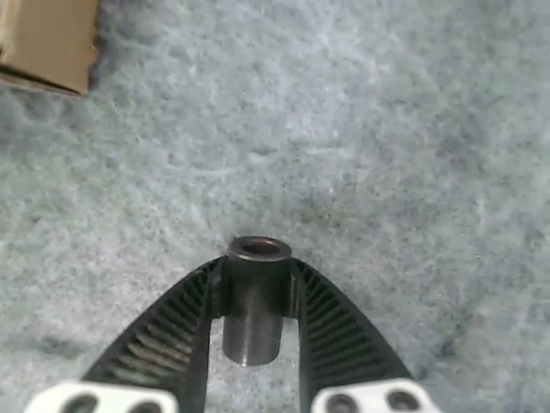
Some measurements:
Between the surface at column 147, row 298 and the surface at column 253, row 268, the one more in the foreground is the surface at column 253, row 268.
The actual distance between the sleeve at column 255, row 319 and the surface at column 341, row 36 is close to 91 mm.
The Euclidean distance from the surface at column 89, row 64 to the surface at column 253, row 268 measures 79 mm.
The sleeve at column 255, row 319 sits 113 mm from the camera.
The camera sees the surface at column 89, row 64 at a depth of 118 mm.
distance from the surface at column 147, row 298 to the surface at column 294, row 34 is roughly 98 mm
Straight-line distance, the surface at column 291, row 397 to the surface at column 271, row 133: 90 mm.
